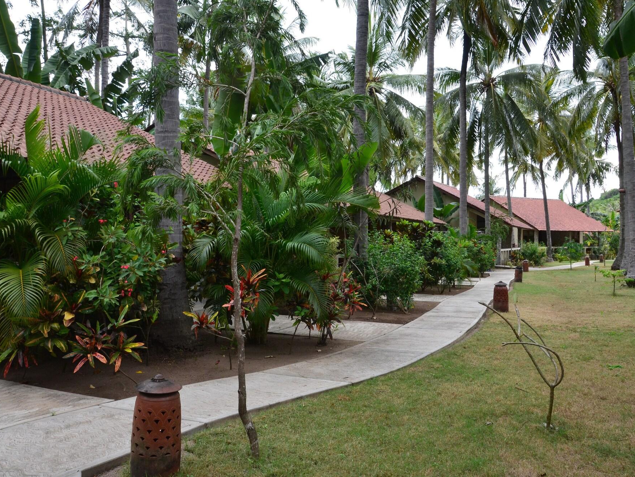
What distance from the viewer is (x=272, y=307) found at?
753 cm

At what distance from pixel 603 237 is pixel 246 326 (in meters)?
47.0

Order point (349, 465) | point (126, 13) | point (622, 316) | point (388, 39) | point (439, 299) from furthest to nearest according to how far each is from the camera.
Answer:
point (126, 13), point (388, 39), point (439, 299), point (622, 316), point (349, 465)

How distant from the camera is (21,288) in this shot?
5849 mm

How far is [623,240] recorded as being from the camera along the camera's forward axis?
83.5 ft

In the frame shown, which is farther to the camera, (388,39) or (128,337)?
(388,39)

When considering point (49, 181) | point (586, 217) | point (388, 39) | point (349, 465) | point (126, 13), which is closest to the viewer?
point (349, 465)

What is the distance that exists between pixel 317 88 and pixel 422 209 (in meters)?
24.8

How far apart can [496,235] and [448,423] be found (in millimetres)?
27880

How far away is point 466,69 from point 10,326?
71.2 ft

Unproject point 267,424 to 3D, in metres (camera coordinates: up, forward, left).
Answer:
(-1.71, 4.76, 0.46)

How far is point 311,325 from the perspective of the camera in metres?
8.26

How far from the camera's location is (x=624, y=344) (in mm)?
8418

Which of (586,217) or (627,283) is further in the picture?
(586,217)

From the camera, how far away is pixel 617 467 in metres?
3.87

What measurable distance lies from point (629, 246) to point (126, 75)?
17465mm

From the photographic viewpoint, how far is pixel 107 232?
6.70m

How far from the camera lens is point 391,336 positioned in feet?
31.4

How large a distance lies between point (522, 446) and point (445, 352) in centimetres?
382

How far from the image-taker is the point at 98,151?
10175 millimetres

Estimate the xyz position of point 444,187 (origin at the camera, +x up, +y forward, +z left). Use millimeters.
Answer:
(3647, 36564, -9043)

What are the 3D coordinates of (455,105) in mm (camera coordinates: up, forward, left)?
(7073, 27406, -7358)

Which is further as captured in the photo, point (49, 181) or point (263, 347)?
point (263, 347)
